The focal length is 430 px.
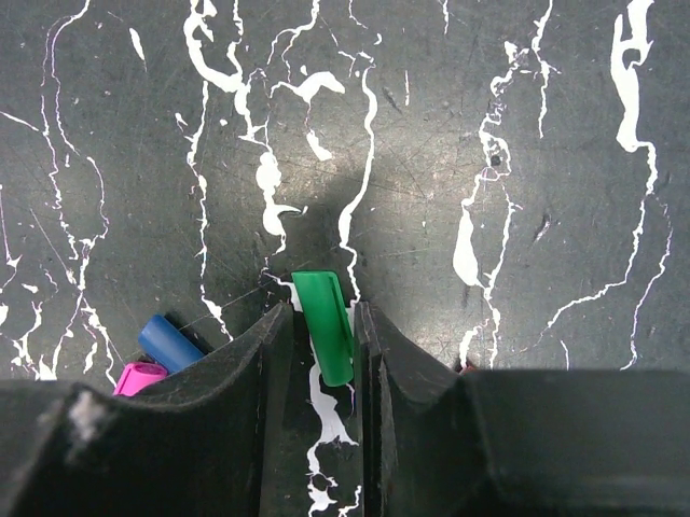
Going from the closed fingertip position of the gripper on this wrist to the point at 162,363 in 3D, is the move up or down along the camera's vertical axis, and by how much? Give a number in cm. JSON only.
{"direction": "down", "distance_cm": 1.8}

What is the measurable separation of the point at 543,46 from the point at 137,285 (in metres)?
0.164

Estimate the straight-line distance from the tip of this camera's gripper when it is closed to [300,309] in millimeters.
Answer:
9

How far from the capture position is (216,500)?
0.064 m

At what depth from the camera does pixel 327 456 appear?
0.160 metres

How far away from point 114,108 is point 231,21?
0.161ft

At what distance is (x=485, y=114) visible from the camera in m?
0.146

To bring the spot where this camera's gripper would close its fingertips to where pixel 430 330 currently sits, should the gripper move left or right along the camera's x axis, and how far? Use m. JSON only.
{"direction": "right", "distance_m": 0.039}

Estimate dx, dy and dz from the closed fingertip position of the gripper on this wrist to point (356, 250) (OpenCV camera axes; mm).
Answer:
(12, -21, 1)

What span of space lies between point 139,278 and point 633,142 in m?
0.181

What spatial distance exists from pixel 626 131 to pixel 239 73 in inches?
5.34

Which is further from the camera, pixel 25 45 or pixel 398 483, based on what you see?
pixel 25 45

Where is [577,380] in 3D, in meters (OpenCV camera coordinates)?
(0.019, 0.010, 0.035)

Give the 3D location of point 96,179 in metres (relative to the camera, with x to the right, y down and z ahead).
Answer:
(-0.086, -0.029, 0.145)

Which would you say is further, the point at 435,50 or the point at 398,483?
the point at 435,50

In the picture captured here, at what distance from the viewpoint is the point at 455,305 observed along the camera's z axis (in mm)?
154

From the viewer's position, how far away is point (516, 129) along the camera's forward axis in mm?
146

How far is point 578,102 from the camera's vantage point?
0.146 meters

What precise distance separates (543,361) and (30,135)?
199mm

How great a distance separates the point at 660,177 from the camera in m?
0.150

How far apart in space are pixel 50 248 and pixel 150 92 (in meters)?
0.065

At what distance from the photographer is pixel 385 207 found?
5.86 inches

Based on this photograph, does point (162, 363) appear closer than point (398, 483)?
No

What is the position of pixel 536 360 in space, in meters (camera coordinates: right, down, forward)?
(0.071, 0.036, 0.157)

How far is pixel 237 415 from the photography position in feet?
0.222
